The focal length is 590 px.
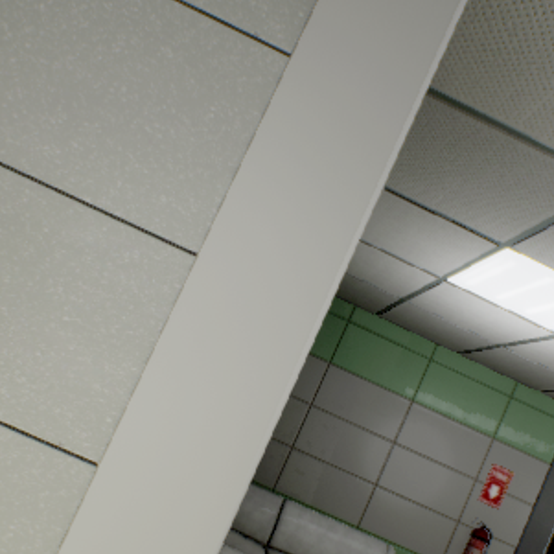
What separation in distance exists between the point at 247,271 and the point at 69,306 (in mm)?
380

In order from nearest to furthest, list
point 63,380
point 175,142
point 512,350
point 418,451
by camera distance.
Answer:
point 63,380 → point 175,142 → point 512,350 → point 418,451

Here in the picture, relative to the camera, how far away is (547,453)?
6.28 meters

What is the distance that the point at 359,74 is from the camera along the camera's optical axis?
1359mm

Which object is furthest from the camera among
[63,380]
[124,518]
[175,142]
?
[175,142]

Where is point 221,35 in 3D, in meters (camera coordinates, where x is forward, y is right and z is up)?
(1.38, -0.12, 0.51)

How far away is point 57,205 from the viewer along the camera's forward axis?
128cm

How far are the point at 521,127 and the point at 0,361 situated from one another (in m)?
2.11

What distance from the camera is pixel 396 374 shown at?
6.33 m

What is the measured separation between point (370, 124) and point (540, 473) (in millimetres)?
6138

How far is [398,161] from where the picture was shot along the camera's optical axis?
10.2 ft

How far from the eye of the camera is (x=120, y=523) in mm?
1130

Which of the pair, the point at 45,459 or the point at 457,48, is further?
the point at 457,48

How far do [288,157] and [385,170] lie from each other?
0.70 feet

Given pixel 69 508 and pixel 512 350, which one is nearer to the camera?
pixel 69 508

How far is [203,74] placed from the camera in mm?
1363

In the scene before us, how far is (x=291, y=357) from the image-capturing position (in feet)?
4.02

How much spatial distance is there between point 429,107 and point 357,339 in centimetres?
403

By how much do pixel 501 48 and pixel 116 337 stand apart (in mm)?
1653

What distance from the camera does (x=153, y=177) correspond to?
1308 millimetres

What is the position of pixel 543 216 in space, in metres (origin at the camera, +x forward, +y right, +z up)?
(2.97, 1.31, 0.27)

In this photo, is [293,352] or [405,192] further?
[405,192]

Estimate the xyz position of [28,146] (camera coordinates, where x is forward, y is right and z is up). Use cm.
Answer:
(130, -52, 26)
